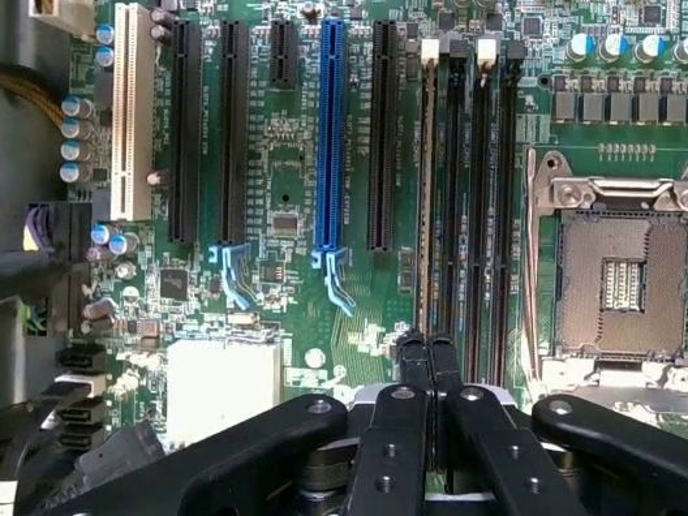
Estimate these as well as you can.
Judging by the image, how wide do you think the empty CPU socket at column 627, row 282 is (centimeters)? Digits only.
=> 4.7
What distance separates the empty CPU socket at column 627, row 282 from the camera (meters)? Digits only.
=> 0.199
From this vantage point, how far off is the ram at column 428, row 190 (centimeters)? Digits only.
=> 20.2
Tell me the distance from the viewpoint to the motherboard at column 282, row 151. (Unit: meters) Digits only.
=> 0.211
